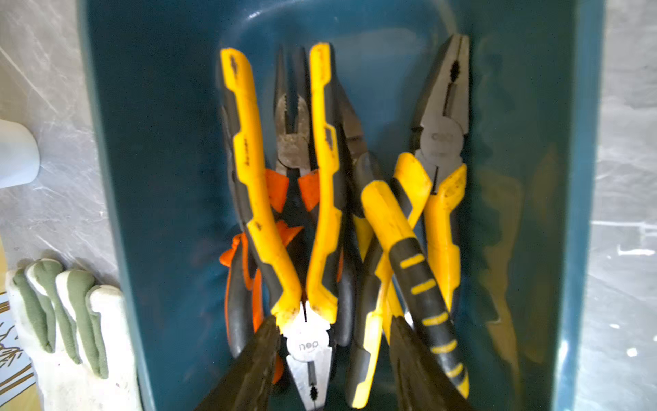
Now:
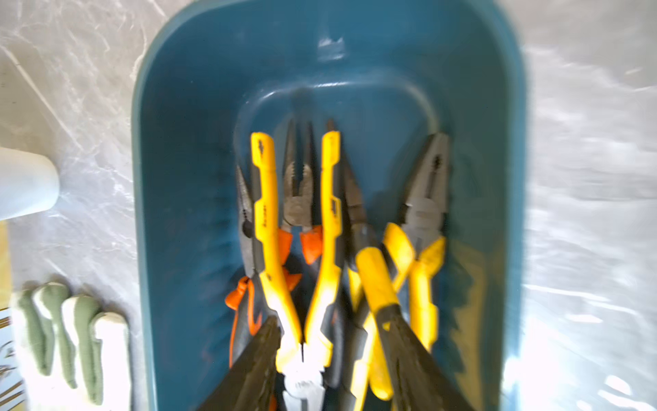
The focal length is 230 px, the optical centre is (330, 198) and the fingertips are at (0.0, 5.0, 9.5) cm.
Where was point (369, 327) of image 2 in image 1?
[382, 273]
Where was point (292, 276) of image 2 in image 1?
[292, 227]
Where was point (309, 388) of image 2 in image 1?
[315, 350]
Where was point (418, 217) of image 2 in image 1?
[435, 140]
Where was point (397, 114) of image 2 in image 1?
[404, 23]
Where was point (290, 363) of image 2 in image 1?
[292, 324]
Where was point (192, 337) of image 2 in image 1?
[182, 297]
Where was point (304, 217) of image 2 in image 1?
[301, 158]
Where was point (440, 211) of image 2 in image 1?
[462, 132]
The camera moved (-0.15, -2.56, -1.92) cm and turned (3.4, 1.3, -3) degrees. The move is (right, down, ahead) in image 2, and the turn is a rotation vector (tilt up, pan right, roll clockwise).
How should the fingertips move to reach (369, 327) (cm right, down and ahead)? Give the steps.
Match in image 1: (382, 273)
Lens distortion: small, but non-square pixels can throw off triangulation
Depth by eye ≈ 12.6 cm
Right of the camera ≈ 2.1 cm
Down from the camera ≈ 6.6 cm
From the fingertips = (right, down, depth) − fingertips = (2.1, 6.6, 12.6) − (0.0, 5.0, 9.5) = (2.1, 1.6, 3.1) cm
Would closing now pinch that exact spot? no
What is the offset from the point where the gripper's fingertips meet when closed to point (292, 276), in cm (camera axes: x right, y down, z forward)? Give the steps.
Match in image 1: (292, 227)
Lens distortion: small, but non-square pixels can throw off triangulation
Depth by eye ≈ 15.4 cm
Right of the camera ≈ -2.6 cm
Down from the camera ≈ 4.9 cm
From the fingertips = (right, down, depth) − fingertips = (-2.6, 4.9, 15.4) − (0.0, 5.0, 9.5) = (-2.6, -0.1, 5.9) cm
Would closing now pinch that exact spot? no
